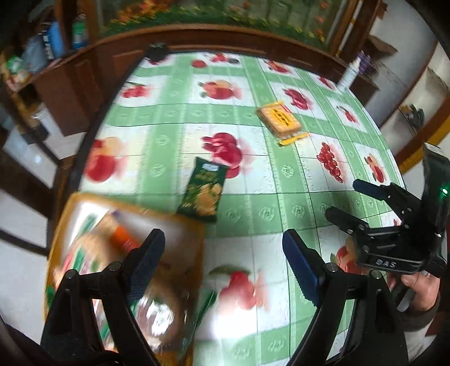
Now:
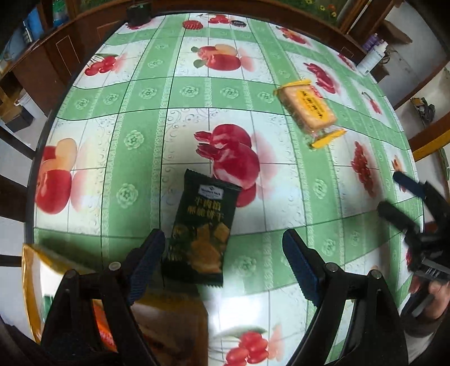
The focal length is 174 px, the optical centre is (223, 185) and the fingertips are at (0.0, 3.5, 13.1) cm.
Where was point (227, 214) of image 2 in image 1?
[220, 180]
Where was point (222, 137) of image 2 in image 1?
[219, 140]
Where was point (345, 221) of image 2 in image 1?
[312, 195]
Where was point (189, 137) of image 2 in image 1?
[198, 140]
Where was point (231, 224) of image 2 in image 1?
[222, 187]
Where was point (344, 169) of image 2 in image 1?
[310, 160]
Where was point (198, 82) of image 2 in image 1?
[203, 107]
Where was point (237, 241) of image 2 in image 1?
[226, 198]
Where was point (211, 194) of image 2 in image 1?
[210, 168]
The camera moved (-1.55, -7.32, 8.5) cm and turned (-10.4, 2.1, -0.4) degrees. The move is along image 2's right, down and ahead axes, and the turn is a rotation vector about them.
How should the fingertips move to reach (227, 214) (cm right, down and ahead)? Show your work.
Same point in image 1: (220, 180)
Lens distortion: small
Corrected for the turn = (220, 180) rotated by (10.4, -2.1, 0.4) degrees = (214, 148)
Shift in y = 148 - 214 = -66 px
Pixels from centre = 148 - 185 = -37 px
Depth = (focal length * move down - pixels from centre * move ahead) / shift = (174 * (-7.32) - (-37) * 8.5) / (-66) = (-1273.68 - (-314.5)) / (-66) = -959.18 / (-66) = 14.5 cm
Right of the camera = (x - centre x) * depth / focal length = (227 - 223) * 14.5 / 174 = 0.3 cm
Down from the camera = (y - centre y) * depth / focal length = (214 - 185) * 14.5 / 174 = 2.4 cm
From the fingertips = (right, down, depth) - fingertips = (0.3, 2.4, 14.5) - (0.0, 3.5, 13.1) = (0.3, -1.1, 1.4) cm
Between the fingers? no
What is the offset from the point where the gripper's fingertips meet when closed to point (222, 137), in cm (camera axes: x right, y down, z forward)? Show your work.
Same point in image 1: (219, 140)
Lens distortion: small
Corrected for the turn = (219, 140) rotated by (10.4, -2.1, 0.4) degrees = (213, 104)
Shift in y = 104 - 137 = -33 px
Pixels from centre = 104 - 185 = -81 px
Depth = (focal length * move down - pixels from centre * move ahead) / shift = (174 * (-7.32) - (-81) * 8.5) / (-33) = (-1273.68 - (-688.5)) / (-33) = -585.18 / (-33) = 17.7 cm
Right of the camera ~ 0.0 cm
Down from the camera ~ -5.0 cm
From the fingertips = (right, down, depth) - fingertips = (0.0, -5.0, 17.7) - (0.0, 3.5, 13.1) = (0.0, -8.5, 4.6) cm
Between the fingers? no
